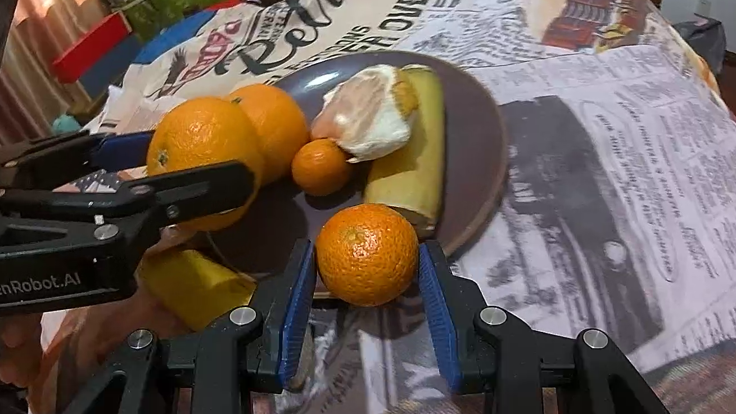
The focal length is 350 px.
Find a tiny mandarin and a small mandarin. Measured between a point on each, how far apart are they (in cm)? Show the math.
Tiny mandarin: at (320, 166), depth: about 18.3 cm
Small mandarin: at (367, 254), depth: about 10.3 cm
Difference in the image plane: about 3.6 cm
Depth difference = 18.3 - 10.3 = 8.0 cm
Straight-line distance = sqrt(difference in the image plane^2 + depth difference^2) = sqrt(3.6^2 + 8.0^2) = 8.8 cm
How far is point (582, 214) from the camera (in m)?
0.15
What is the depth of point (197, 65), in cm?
38.5
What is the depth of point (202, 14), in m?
0.96
